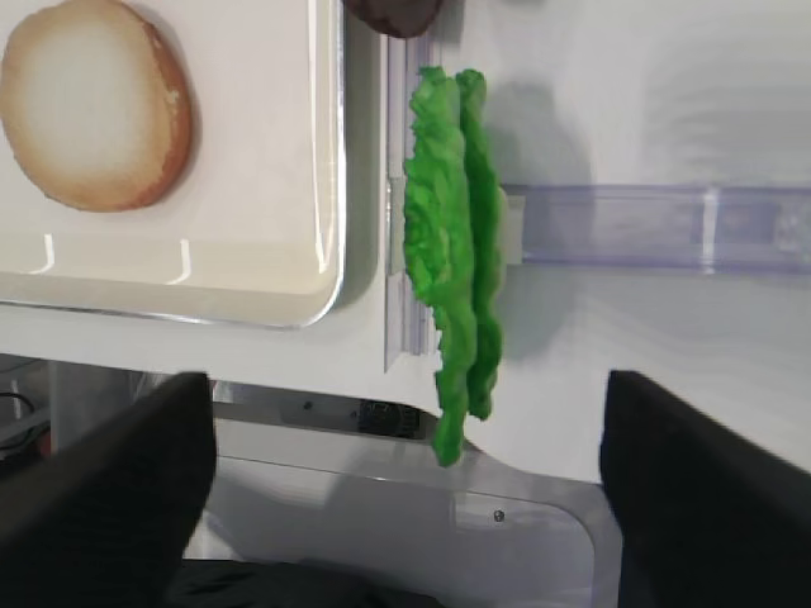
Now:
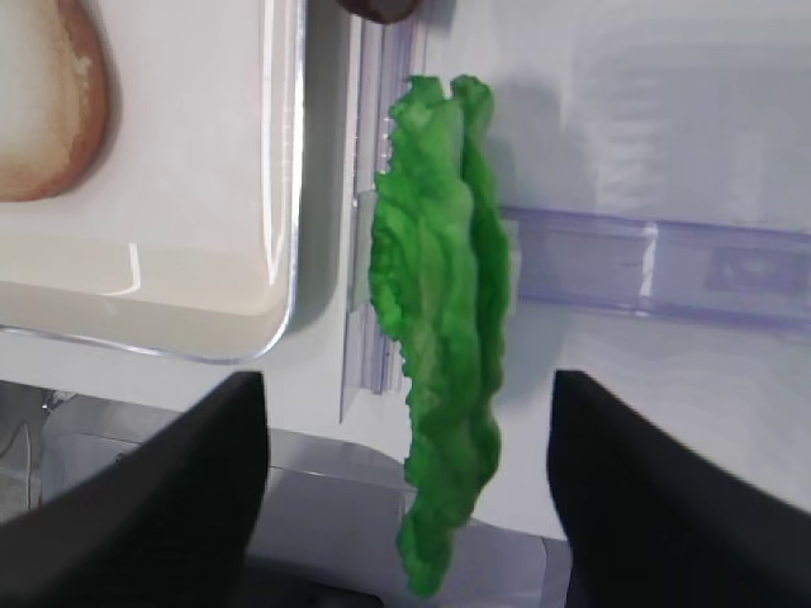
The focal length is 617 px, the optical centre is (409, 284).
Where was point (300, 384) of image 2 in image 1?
[351, 352]
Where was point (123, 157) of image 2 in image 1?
[203, 169]
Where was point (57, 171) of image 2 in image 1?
[153, 182]
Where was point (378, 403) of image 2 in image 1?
[417, 362]
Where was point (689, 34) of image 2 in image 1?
[655, 31]
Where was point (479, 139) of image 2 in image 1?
[476, 110]
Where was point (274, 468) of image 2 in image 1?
[331, 472]
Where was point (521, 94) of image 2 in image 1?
[520, 91]
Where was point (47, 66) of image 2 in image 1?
[145, 98]
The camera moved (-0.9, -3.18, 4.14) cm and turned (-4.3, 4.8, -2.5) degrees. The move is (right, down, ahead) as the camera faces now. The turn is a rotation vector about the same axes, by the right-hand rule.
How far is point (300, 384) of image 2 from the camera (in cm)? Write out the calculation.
In image 1: (351, 352)
Lens distortion: small
Without the rotation = (351, 352) rotated by (4.3, -4.8, 2.5) degrees = (297, 302)
Disparity in y = 302 − 384 = -82 px
Pixels from centre = 302 − 284 = 18 px
Depth = (focal length × move down − pixels from centre × move ahead) ÷ disparity = (617 × (-3.18) − 18 × 4.14) ÷ (-82) = (-1962.06 − 74.52) ÷ (-82) = -2036.58 ÷ (-82) = 24.8 cm
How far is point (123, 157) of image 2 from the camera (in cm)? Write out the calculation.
In image 1: (203, 169)
Lens distortion: small
Without the rotation = (203, 169) rotated by (4.3, -4.8, 2.5) degrees = (146, 105)
Disparity in y = 105 − 157 = -52 px
Pixels from centre = 105 − 284 = -179 px
Depth = (focal length × move down − pixels from centre × move ahead) ÷ disparity = (617 × (-3.18) − (-179) × 4.14) ÷ (-52) = (-1962.06 − (-741.06)) ÷ (-52) = -1221 ÷ (-52) = 23.5 cm
